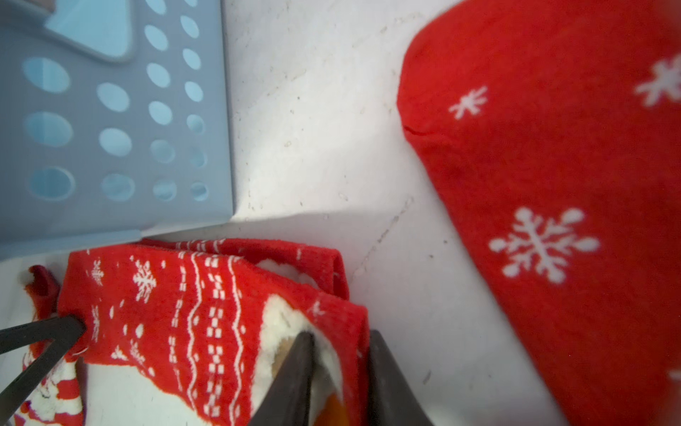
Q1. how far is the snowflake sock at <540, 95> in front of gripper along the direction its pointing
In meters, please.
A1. 0.015 meters.

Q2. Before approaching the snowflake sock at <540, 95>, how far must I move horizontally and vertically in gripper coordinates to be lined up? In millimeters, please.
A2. Right: 60 millimeters; up: 84 millimeters.

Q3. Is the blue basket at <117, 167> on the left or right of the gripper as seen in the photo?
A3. Left.

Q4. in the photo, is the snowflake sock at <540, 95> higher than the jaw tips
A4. Yes.

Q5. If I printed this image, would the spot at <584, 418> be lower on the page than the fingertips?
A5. Yes.

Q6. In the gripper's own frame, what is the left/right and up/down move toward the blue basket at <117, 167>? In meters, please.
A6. Left: 0.077 meters; up: 0.063 meters.

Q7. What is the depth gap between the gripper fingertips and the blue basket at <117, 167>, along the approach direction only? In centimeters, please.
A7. 1.7 centimeters.

